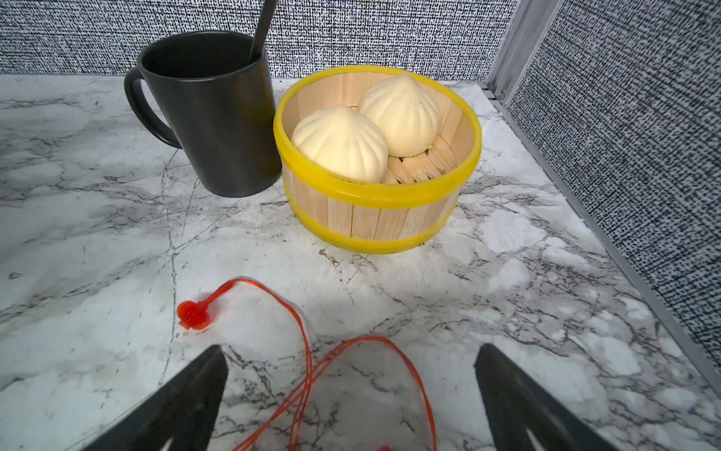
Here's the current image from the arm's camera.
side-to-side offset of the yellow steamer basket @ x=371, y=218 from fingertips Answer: 1.2 cm to the right
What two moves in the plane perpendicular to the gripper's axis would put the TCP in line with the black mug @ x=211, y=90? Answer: 8.9 cm to the left and 8.5 cm up
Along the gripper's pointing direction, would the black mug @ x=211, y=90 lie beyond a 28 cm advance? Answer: no
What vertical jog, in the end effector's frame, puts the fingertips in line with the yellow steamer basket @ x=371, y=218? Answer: 1.3 cm up
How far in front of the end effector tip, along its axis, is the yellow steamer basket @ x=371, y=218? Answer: about 8.8 cm
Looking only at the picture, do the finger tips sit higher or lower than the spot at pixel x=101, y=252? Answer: lower
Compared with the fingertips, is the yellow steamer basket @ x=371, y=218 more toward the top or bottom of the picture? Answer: top
